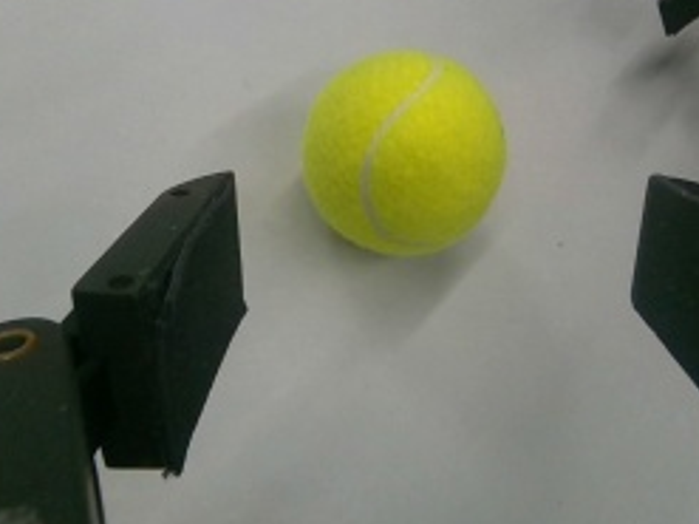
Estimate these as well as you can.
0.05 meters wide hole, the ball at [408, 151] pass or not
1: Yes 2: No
2: No

